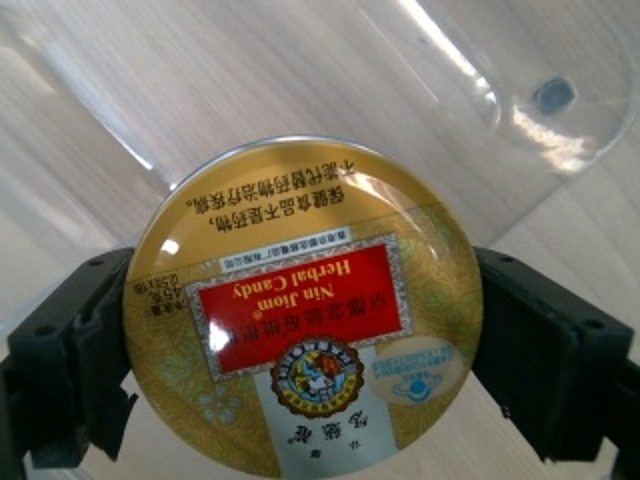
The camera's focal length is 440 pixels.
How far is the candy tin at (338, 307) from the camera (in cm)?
7.9
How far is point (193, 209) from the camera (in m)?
0.075
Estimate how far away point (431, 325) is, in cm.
7.8
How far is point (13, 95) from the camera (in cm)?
15.7
